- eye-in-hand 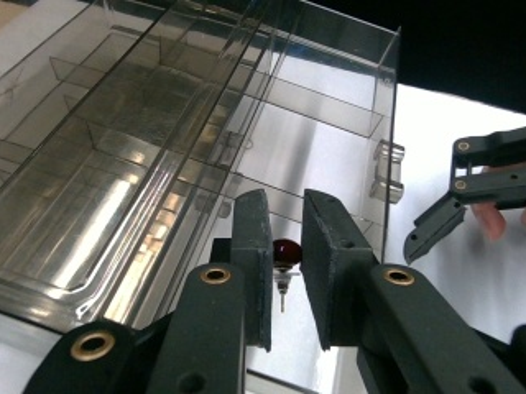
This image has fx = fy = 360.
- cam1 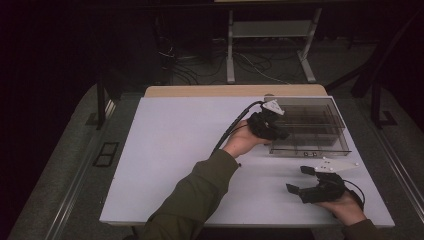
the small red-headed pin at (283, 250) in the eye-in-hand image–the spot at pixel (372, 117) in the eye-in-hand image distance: 12.3 cm
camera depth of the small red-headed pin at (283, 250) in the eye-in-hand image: 10.5 cm
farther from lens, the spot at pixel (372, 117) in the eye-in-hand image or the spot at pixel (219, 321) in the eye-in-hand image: the spot at pixel (372, 117) in the eye-in-hand image
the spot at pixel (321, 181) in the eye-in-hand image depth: 26.8 cm
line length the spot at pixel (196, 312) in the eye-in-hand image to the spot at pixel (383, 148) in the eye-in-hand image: 13.6 cm
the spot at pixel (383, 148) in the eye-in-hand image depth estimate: 17.0 cm
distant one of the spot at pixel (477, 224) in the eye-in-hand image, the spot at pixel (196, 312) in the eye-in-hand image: the spot at pixel (477, 224) in the eye-in-hand image
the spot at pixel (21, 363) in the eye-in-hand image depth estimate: 17.2 cm
